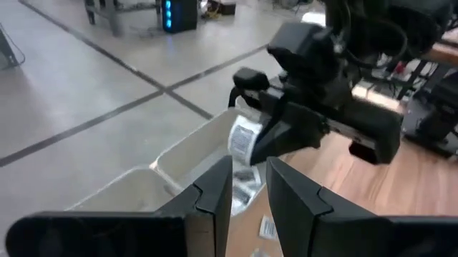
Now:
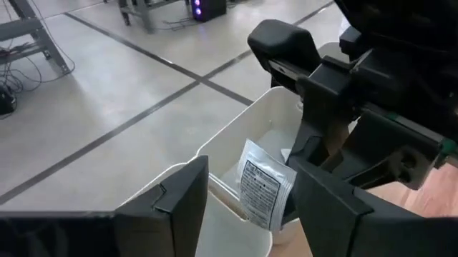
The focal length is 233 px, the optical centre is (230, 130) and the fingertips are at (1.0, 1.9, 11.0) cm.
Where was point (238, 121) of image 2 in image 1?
[198, 133]
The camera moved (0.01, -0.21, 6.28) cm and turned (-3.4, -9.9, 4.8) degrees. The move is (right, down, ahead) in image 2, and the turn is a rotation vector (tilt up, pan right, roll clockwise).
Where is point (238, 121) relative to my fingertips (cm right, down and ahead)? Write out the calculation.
Match in image 1: (198, 133)
Lens distortion: small
Without the rotation = (198, 133) rotated by (3.4, 9.9, -4.8) degrees = (238, 120)
Disparity in y = 120 - 121 = -1 px, too small to triangulate
Depth by eye ≈ 32.3 cm
Right of the camera = (x - centre x) * depth / focal length = (238 - 230) * 32.3 / 233 = 1.1 cm
Down from the camera = (y - centre y) * depth / focal length = (121 - 130) * 32.3 / 233 = -1.2 cm
From the fingertips = (right, down, depth) - fingertips = (1.1, -1.2, 32.3) - (1.0, 1.9, 11.0) = (0.1, -3.1, 21.3) cm
If I closed now, would that point be between the fingertips? no
